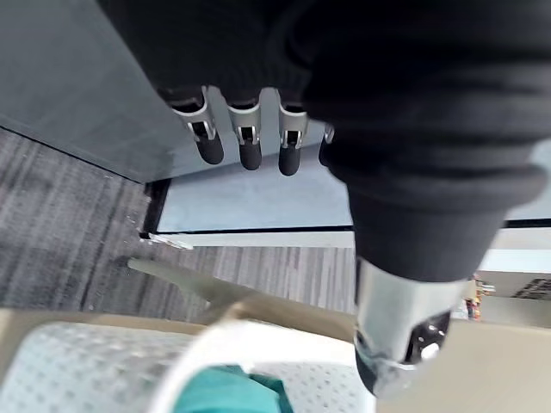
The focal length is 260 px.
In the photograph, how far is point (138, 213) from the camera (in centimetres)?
72.5

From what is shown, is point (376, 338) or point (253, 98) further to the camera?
point (376, 338)

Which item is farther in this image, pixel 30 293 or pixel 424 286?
pixel 30 293

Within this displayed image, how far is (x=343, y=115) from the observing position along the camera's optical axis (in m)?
0.066

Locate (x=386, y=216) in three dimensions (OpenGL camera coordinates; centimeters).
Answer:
(3.0, 0.0, -7.5)

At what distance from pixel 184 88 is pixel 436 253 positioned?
9.5 cm

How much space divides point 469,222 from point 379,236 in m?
0.024

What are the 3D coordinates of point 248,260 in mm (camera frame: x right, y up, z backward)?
(-125, -172, -993)

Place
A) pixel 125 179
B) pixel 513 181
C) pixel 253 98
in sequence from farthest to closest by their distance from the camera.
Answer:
1. pixel 125 179
2. pixel 253 98
3. pixel 513 181

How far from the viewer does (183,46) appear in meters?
0.063

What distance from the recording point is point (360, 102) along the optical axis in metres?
0.061

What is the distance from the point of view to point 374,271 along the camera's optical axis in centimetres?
9.7

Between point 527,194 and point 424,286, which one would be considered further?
point 424,286

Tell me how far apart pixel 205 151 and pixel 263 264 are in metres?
0.912

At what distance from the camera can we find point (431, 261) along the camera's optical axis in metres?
0.086

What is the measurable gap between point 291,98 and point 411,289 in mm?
83

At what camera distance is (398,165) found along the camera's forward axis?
6.0cm

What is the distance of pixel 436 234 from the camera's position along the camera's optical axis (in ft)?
0.243

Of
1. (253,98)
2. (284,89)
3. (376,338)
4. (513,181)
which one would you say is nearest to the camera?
(513,181)

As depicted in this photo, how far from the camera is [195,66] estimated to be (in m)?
0.070

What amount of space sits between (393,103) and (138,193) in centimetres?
79.8

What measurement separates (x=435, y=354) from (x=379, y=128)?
0.233 m

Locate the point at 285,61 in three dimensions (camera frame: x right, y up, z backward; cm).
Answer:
(0.1, 4.1, -6.9)
